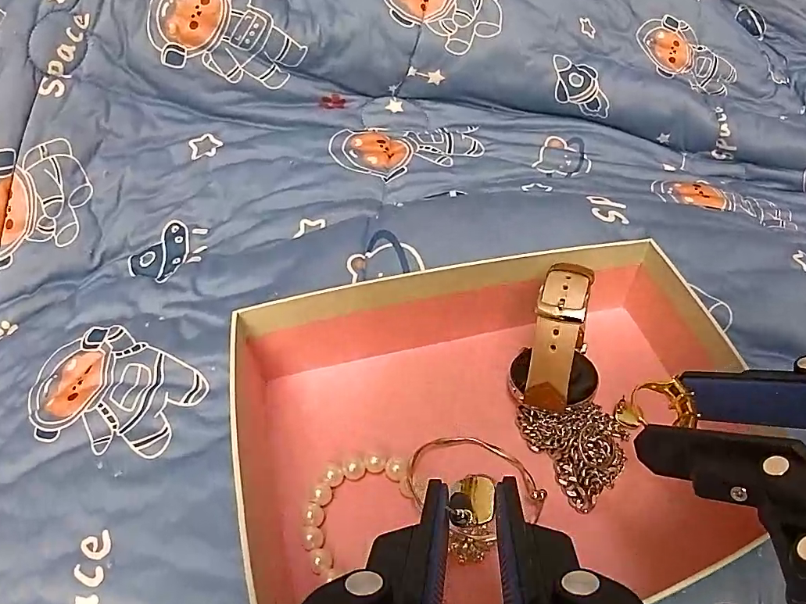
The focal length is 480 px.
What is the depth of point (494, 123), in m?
0.372
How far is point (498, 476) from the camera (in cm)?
19.4
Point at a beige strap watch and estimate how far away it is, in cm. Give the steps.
Location: (564, 288)
Edge pixels: (548, 409), (570, 263)
Size in the image = √((570 - 548)² + (409 - 263)²) = 148 px
Physical size ≈ 6.0 cm
Distance from the camera = focal length × physical size / size in the image = 480 × 6.0 / 148 = 19.5 cm
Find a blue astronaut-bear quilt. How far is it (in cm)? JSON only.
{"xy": [152, 136], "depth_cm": 26.3}
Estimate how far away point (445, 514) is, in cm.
10.7
